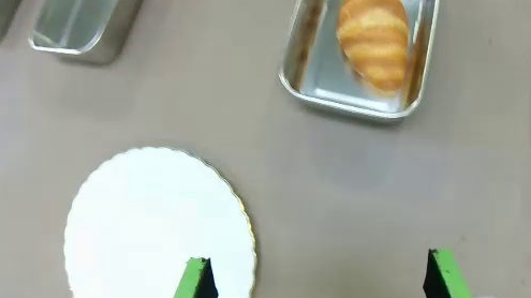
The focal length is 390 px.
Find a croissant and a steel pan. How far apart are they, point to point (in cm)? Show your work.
Croissant: at (373, 26), depth ≈ 33.8 cm
Steel pan: at (306, 54), depth ≈ 37.6 cm
Difference in the image plane ≈ 6.4 cm
Depth difference = 37.6 − 33.8 = 3.8 cm
Total distance = √(difference in the image plane² + depth difference²) = √(6.4² + 3.8²) = 7.4 cm
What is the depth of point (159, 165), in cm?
37.5
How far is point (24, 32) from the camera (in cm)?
45.6
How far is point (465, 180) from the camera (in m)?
0.35
